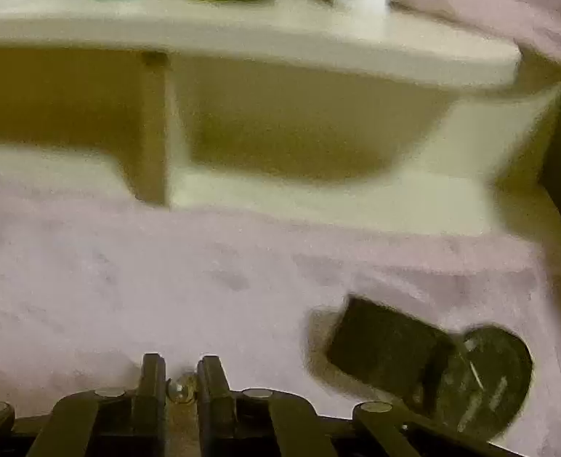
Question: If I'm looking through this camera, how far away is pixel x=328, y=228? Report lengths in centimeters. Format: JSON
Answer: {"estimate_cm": 26.6}

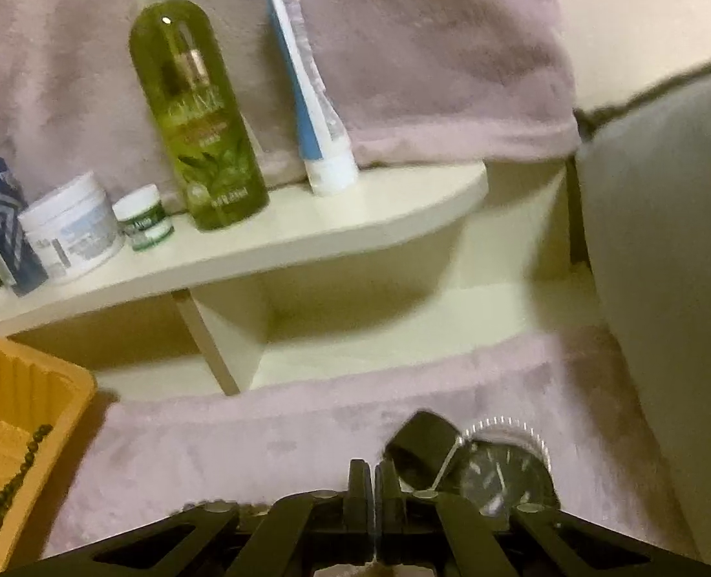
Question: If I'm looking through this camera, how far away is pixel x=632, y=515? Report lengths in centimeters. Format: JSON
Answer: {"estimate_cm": 15.6}

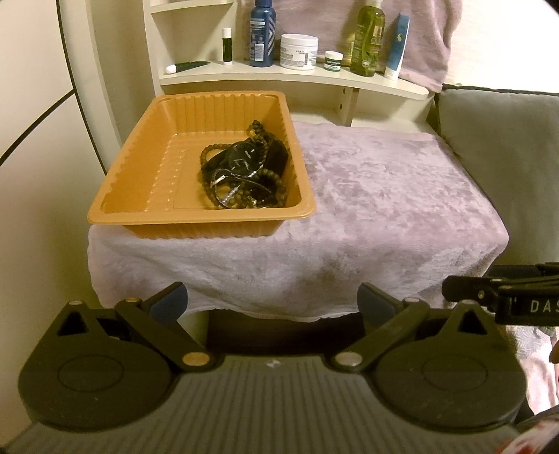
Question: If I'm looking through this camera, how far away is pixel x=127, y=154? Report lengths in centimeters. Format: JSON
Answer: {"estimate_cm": 26.2}

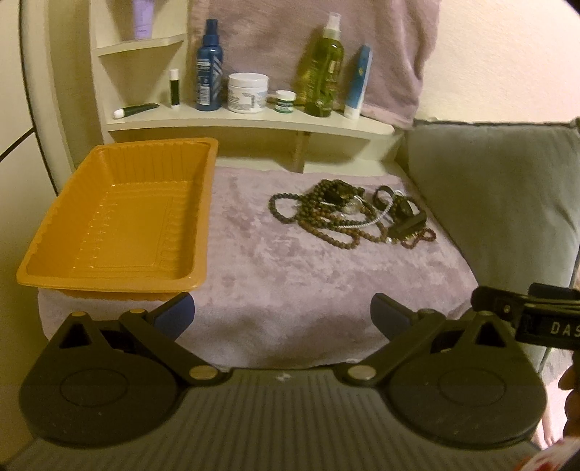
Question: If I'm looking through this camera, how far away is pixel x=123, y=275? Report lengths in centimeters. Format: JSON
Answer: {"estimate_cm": 27.2}

